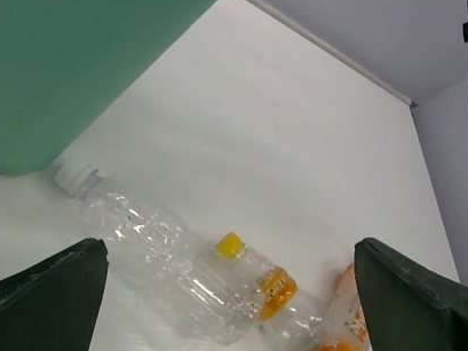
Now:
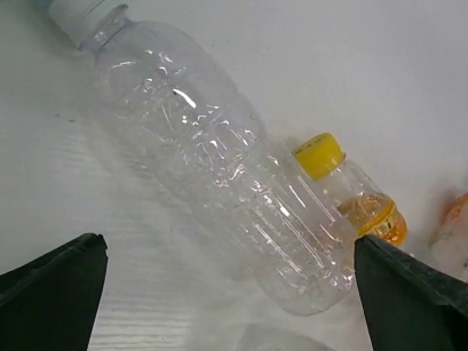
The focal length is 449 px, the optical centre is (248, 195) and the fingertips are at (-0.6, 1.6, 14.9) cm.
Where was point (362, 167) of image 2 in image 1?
[258, 250]
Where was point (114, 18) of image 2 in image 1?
[91, 177]
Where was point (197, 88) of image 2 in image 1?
[142, 207]
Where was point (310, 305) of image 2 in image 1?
[234, 332]
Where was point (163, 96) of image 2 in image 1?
[123, 216]
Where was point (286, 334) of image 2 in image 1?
out of view
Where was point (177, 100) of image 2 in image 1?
[132, 216]
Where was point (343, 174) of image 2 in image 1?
[246, 255]
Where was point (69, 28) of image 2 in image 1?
[65, 186]
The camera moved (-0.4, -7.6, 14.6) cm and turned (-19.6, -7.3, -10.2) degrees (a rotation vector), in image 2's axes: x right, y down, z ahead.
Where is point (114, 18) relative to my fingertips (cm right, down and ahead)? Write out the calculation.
In image 1: (91, 177)
Lens distortion: small
Corrected for the turn = (91, 177) rotated by (19.6, 7.3, 10.2) degrees = (163, -6)
Shift in x = 163 - 114 = 49 px
Pixels from centre = 163 - 248 = -85 px
Depth = (focal length × move right - pixels from centre × move ahead) / shift = (449 × (-0.4) - (-85) × 14.6) / 49 = (-179.6 - (-1241)) / 49 = 1061.4 / 49 = 21.7 cm
Right of the camera = (x - centre x) × depth / focal length = (114 - 248) × 21.7 / 449 = -6.5 cm
Down from the camera = (y - centre y) × depth / focal length = (18 - 195) × 21.7 / 449 = -8.6 cm
From the fingertips = (right, down, depth) - fingertips = (-6.5, -8.6, 21.7) - (-0.6, 1.6, 14.9) = (-5.9, -10.2, 6.8) cm
Between the fingers? no
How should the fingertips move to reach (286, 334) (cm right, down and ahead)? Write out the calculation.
In image 1: out of view, so can't triangulate
Depth by eye ≈ 29.5 cm
Right of the camera = (x - centre x) × depth / focal length = (286 - 248) × 29.5 / 449 = 2.5 cm
Down from the camera = (y - centre y) × depth / focal length = (334 - 195) × 29.5 / 449 = 9.1 cm
From the fingertips = (right, down, depth) - fingertips = (2.5, 9.1, 29.5) - (-0.6, 1.6, 14.9) = (3.1, 7.5, 14.6) cm
Between the fingers? no
